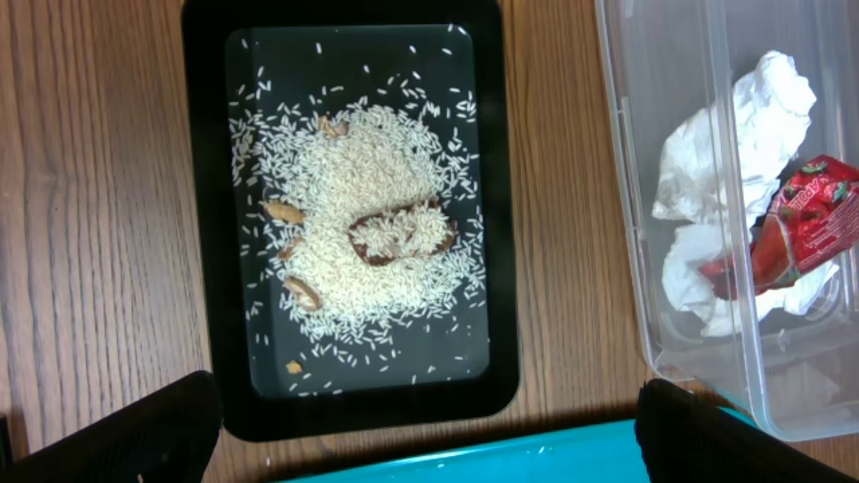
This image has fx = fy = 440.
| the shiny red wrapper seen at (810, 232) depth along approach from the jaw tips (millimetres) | 205 |
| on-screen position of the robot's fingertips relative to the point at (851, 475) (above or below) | above |
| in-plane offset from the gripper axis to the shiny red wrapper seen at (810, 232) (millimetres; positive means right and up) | (+265, -54) |
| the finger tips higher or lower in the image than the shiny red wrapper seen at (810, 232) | lower |
